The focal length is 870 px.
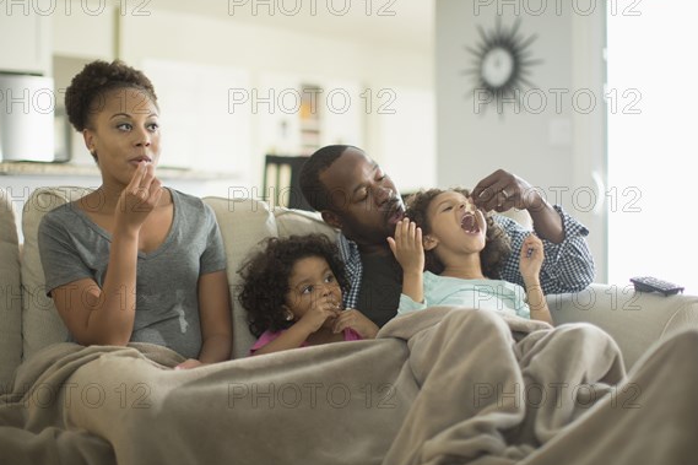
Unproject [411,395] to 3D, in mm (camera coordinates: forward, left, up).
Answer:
(1621, -117, -304)

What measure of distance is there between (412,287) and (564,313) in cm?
42

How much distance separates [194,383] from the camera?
5.00 feet

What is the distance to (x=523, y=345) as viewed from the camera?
1.62 metres

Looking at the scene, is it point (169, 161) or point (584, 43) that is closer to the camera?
point (584, 43)

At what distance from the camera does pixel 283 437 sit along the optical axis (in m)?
1.50

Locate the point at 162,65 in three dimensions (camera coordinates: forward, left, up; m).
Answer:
(7.88, 1.69, 1.51)

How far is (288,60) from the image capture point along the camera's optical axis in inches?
349

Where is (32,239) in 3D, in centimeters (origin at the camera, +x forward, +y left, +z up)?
(198, 72, -2)

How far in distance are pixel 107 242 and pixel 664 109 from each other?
3.47 meters

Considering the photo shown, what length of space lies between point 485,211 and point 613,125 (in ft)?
9.16

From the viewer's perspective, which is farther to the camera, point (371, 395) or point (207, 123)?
point (207, 123)

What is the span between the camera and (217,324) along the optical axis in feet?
6.73

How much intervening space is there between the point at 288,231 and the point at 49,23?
5241mm

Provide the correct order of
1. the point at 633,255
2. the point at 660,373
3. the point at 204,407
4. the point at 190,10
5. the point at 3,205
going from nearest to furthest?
the point at 660,373 < the point at 204,407 < the point at 3,205 < the point at 633,255 < the point at 190,10

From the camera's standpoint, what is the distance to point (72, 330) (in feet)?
6.05

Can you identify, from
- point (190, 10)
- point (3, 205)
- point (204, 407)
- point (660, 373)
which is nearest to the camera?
point (660, 373)

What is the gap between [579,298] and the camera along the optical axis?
2.15 meters

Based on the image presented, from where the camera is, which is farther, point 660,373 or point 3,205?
point 3,205

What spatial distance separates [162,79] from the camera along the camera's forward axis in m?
7.89

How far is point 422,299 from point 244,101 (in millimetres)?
6812

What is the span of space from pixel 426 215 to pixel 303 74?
7.02 metres

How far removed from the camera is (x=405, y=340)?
176 centimetres
